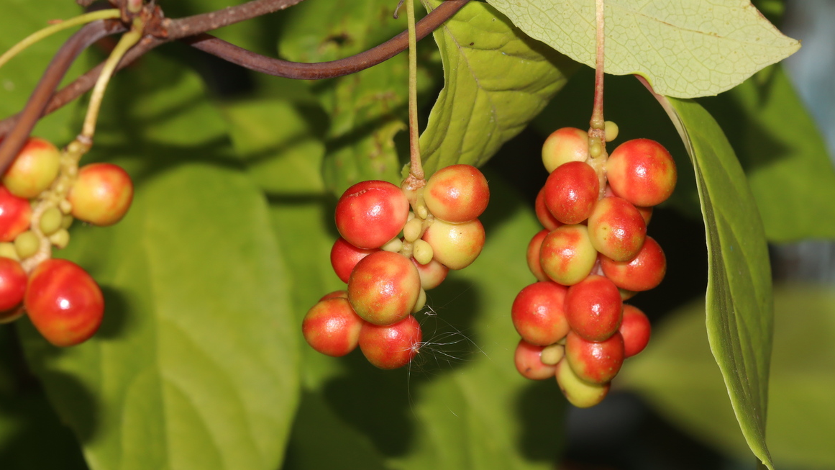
Q1. Give me the range from the camera to the orange-red fruit seen at column 63, row 301. [inches]
A1. 5

Q2. What is the distance between the camera and the green leaf seen at column 733, row 281? [inches]
A2. 5

Q3. For this image, determine the depth of the pale green leaf seen at column 641, row 14. [inches]
A3. 5

